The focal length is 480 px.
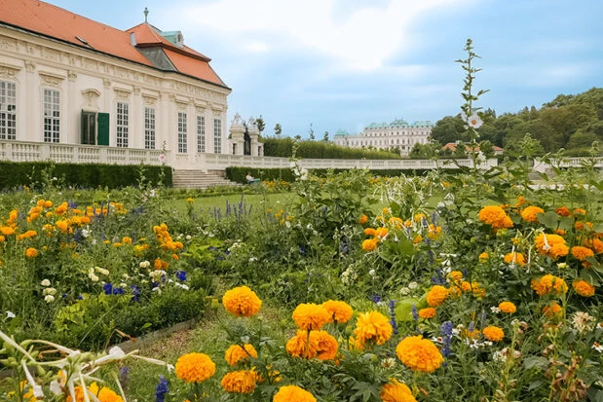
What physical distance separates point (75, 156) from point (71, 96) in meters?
4.79

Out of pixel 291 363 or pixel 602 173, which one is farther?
pixel 602 173

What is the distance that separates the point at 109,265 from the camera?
4.10m

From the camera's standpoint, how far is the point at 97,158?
65.7 feet

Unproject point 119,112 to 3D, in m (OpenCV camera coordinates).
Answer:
(-9.64, -4.69, 25.13)

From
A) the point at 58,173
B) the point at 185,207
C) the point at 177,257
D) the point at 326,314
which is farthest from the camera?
the point at 58,173

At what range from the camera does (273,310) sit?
4125mm

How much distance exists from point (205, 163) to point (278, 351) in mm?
27364

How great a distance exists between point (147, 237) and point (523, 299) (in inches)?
137

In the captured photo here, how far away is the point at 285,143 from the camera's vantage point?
44.5 m

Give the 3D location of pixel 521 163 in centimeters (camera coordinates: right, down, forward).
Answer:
(182, -32, 407)

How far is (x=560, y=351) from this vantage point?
5.71 feet

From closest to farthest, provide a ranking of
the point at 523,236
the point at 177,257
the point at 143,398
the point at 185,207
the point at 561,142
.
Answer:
the point at 143,398 < the point at 523,236 < the point at 177,257 < the point at 185,207 < the point at 561,142

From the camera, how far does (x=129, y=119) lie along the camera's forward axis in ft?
84.4

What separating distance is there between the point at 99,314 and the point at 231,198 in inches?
467

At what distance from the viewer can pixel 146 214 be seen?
5.92 m

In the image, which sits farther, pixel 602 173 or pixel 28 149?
pixel 28 149

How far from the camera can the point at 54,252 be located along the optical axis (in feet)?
13.4

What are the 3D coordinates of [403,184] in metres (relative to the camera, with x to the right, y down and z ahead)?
(1.20, -0.20, 5.75)

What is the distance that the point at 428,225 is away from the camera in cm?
461

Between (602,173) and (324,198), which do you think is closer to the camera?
(602,173)

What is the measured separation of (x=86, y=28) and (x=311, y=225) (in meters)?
25.0

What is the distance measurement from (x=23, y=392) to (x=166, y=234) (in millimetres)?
3683
